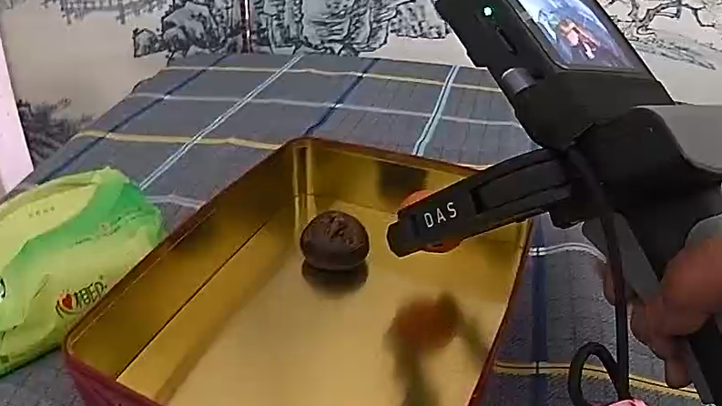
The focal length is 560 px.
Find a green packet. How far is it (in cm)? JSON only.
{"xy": [49, 251], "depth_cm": 26.5}
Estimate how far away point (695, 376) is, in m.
0.18
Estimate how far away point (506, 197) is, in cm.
19.3
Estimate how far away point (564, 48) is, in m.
0.18
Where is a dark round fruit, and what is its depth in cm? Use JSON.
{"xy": [332, 243], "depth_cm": 33.3}
